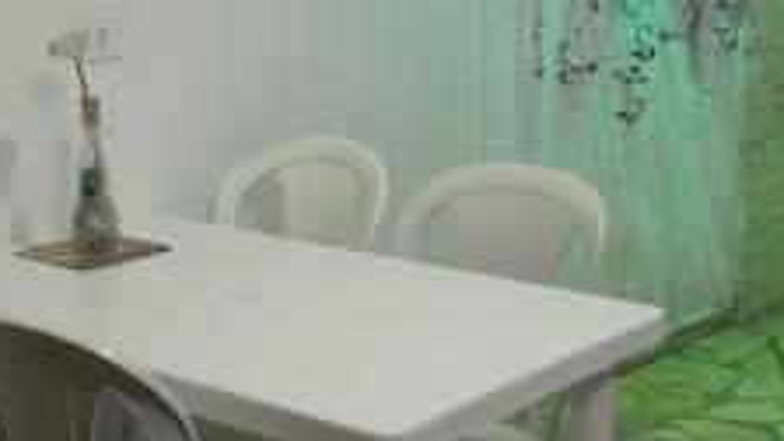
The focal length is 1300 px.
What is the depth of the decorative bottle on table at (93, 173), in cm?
240.0
